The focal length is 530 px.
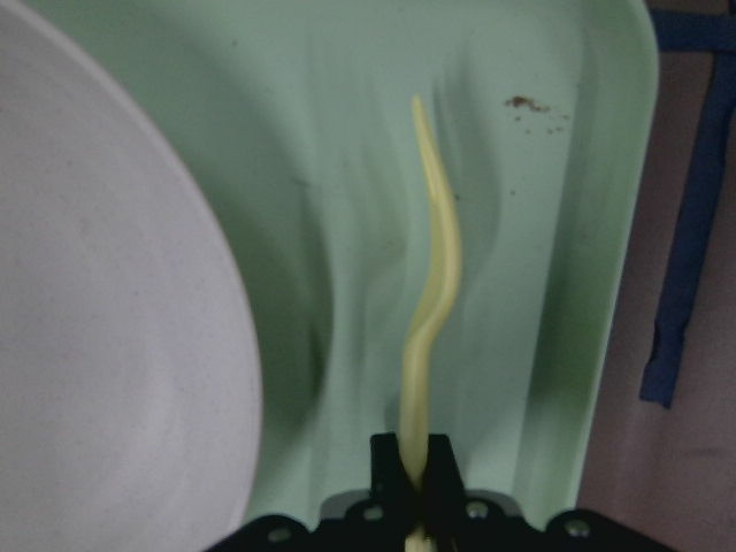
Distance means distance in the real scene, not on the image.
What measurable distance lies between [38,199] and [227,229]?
0.165 ft

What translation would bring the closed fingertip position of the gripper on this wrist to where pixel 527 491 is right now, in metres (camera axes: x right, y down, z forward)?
(0.037, 0.010, 0.008)

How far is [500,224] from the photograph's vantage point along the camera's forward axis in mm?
151

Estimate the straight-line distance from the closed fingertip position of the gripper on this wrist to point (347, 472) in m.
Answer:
0.02

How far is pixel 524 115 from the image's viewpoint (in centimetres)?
14.4

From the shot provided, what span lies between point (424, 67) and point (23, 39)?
97mm

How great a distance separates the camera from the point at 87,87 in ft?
0.42

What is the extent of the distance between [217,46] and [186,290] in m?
0.07

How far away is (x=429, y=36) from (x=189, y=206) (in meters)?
0.08

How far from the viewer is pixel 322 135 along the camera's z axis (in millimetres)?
144

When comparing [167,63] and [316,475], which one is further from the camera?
[316,475]

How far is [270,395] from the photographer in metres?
0.16

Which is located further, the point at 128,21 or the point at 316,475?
the point at 316,475

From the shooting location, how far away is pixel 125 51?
13.9cm

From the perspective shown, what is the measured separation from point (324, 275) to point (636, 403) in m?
0.10

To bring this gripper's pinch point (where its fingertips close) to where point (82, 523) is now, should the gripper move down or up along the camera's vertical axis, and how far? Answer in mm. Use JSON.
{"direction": "down", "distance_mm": 20}

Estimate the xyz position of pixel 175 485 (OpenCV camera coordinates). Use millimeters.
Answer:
(-60, 65, 164)

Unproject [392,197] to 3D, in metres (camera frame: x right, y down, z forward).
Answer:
(0.006, -0.022, 0.148)

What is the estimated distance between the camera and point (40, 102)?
0.13m

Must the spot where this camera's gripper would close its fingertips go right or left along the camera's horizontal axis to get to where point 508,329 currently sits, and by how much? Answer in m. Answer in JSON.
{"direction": "right", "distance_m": 0.029}

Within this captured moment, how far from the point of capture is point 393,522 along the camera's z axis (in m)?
0.11

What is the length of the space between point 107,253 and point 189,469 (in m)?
0.07

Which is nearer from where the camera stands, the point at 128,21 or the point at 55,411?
the point at 128,21

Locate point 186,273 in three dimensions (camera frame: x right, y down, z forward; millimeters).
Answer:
(-50, -1, 145)

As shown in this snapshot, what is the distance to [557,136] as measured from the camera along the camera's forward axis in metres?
0.15
